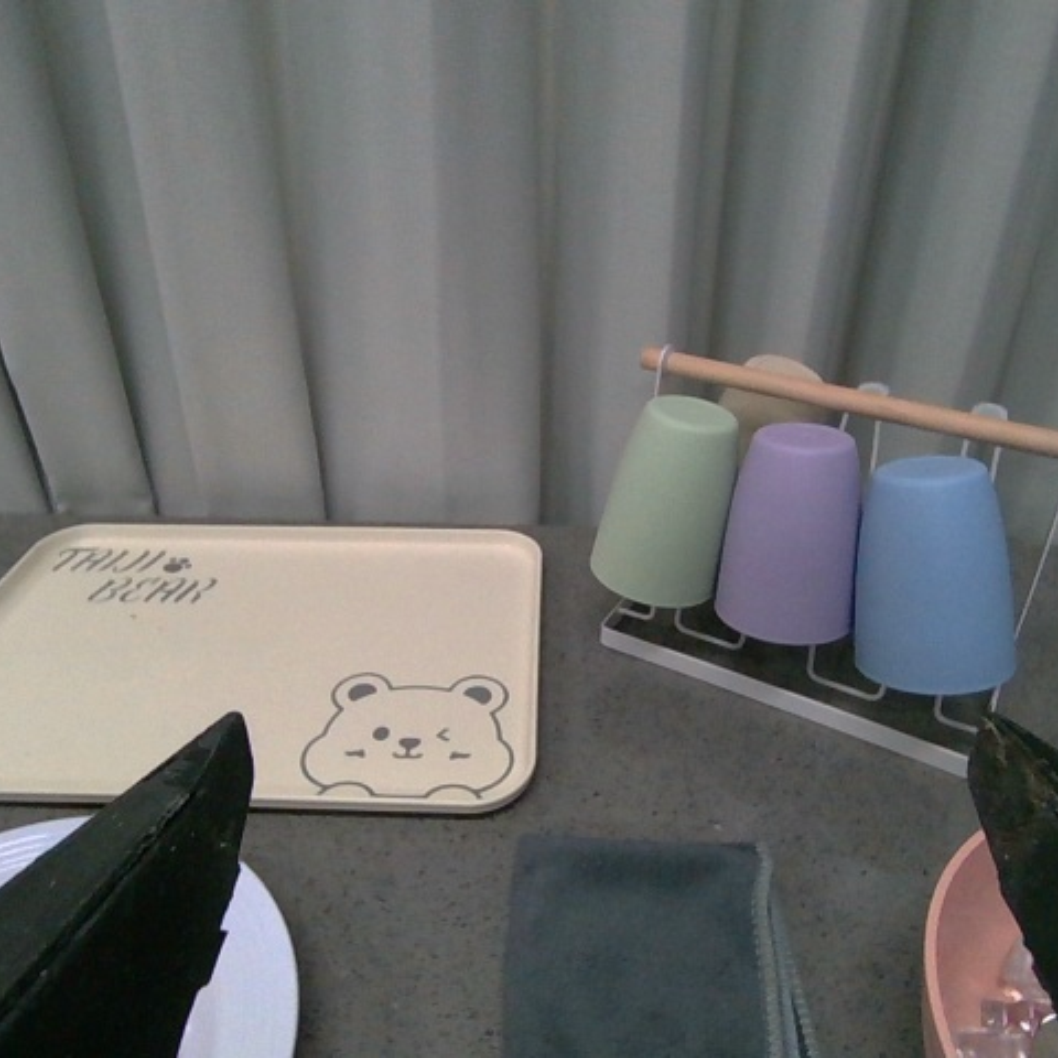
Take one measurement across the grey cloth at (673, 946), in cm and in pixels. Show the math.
Actual size: about 12.1 cm
Opposite edges: (508, 946), (787, 946)
Size in the image = 787 - 508 = 279 px
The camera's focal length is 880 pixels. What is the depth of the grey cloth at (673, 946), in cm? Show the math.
Distance = focal length * actual size / size in the image = 880 * 12.1 / 279 = 38.2 cm
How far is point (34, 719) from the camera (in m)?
0.520
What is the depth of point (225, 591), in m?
0.635
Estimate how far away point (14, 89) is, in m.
0.548
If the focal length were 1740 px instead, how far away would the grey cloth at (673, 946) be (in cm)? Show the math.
Distance = focal length * actual size / size in the image = 1740 * 12.1 / 279 = 75.5 cm
